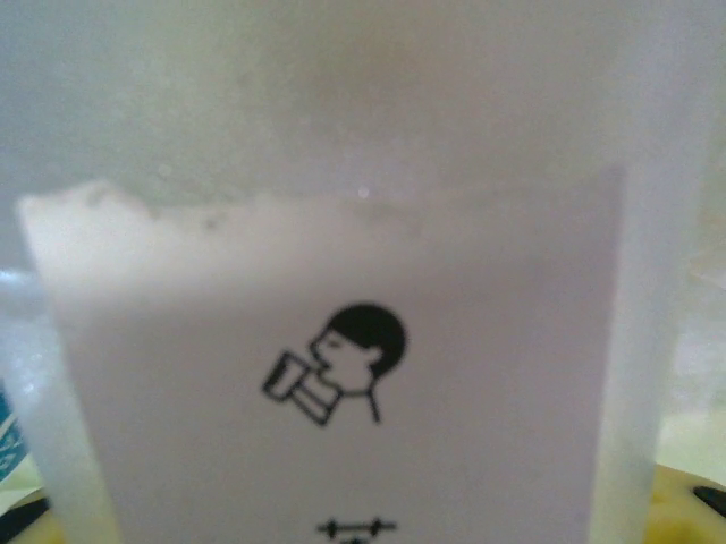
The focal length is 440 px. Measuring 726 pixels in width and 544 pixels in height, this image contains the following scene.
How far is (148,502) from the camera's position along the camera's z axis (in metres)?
0.053

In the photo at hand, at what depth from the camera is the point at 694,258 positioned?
8.7 cm

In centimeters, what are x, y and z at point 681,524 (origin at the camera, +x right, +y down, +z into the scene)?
(3.9, 3.1, 5.4)

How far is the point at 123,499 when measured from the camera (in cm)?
5.4

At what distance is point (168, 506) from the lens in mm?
53

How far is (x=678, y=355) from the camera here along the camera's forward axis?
0.094 meters

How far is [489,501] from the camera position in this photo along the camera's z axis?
54 mm

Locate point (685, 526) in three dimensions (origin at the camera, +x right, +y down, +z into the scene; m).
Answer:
(0.039, 0.031, 0.054)

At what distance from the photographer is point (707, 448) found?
4.01 inches

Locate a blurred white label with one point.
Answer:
(340, 363)

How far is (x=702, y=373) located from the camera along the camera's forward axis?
96 millimetres

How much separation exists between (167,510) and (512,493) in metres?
0.042
